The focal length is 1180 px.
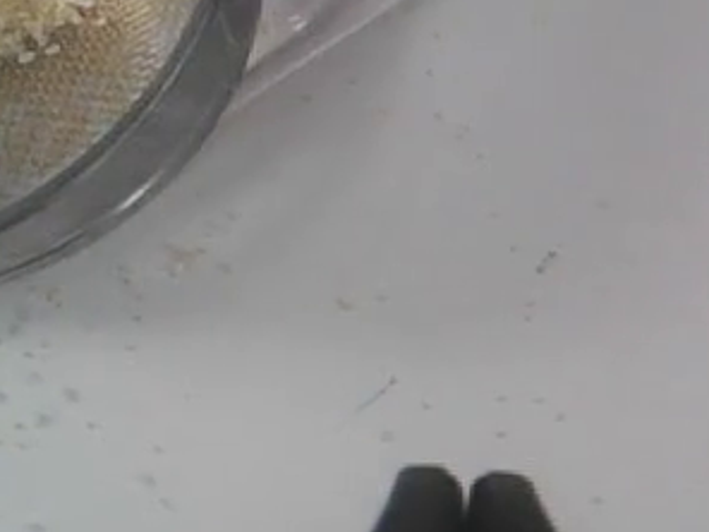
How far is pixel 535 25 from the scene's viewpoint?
37.0 centimetres

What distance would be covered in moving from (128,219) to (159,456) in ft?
0.245

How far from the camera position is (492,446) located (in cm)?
33.9

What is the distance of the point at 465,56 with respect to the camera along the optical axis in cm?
37.1

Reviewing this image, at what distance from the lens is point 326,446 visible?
0.348 m

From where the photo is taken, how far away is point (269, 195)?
371 mm

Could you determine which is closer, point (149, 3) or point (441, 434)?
point (441, 434)

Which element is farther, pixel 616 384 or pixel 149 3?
pixel 149 3

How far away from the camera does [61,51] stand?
380mm

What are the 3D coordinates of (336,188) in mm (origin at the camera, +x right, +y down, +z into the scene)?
(-5, -24, 368)

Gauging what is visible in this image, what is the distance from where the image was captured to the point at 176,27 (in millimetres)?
376

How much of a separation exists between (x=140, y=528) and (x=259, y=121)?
0.423 ft

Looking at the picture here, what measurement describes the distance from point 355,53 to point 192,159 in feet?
0.200

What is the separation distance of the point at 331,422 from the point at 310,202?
0.225ft

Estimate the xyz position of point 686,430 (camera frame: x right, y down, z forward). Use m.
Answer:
(0.095, 0.047, 0.331)

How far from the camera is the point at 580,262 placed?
0.349 meters

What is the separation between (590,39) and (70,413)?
0.195 metres

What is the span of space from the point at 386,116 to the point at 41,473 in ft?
0.489

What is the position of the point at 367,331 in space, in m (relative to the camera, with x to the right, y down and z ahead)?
(0.004, 0.020, 0.355)

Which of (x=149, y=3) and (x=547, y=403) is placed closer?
(x=547, y=403)

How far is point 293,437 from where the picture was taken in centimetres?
35.0
